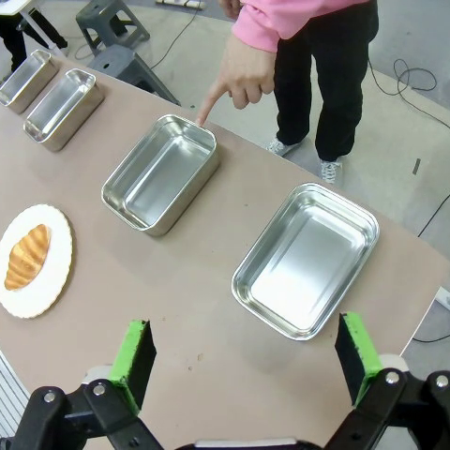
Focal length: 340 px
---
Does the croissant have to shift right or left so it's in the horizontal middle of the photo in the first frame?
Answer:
Right.
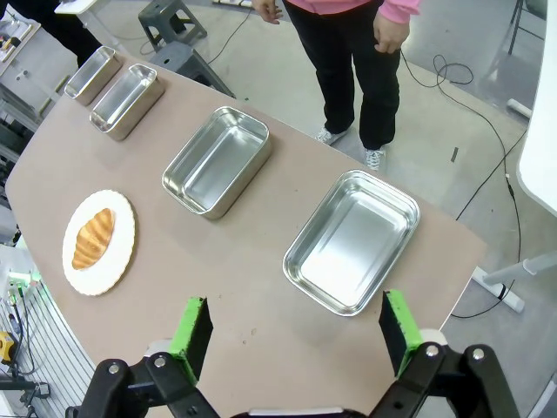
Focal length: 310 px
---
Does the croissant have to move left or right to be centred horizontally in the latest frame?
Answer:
Right.
